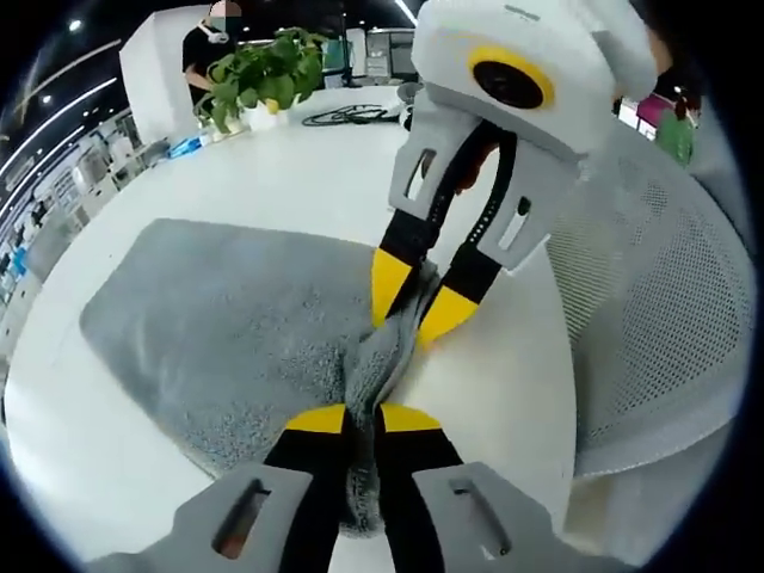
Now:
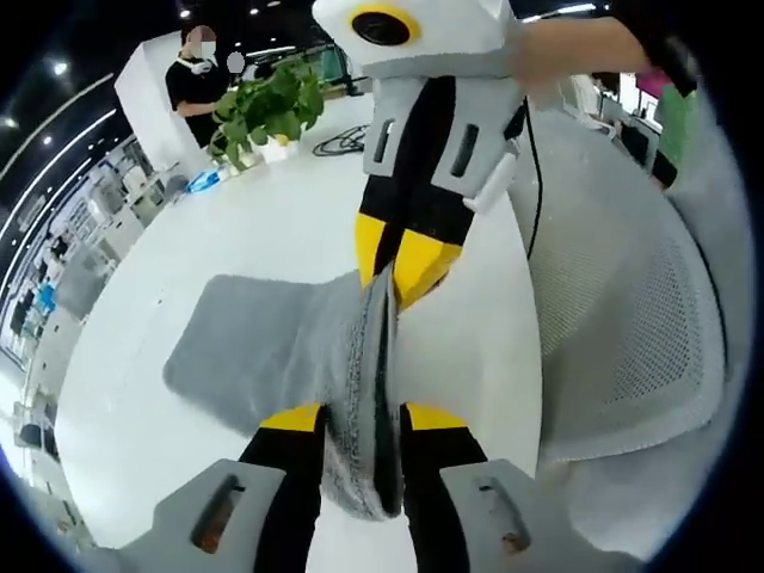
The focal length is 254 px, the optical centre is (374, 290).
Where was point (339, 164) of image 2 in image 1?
[329, 132]
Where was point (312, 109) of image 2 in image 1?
[309, 78]
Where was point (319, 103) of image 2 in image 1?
[318, 75]
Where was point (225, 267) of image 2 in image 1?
[182, 220]
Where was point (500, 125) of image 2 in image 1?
moved
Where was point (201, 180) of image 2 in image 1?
[182, 146]
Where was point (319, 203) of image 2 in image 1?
[300, 161]
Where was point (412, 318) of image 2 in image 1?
hidden
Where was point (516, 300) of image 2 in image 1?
[535, 274]
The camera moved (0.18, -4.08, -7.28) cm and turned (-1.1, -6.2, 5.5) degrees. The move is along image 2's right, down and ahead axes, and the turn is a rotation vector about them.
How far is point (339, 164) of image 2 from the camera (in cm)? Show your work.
Match in image 1: (329, 132)
Lens distortion: too large to triangulate
Depth ~ 52.4 cm
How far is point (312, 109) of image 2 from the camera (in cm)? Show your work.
Match in image 1: (309, 78)
Lens distortion: too large to triangulate
Depth ~ 50.7 cm
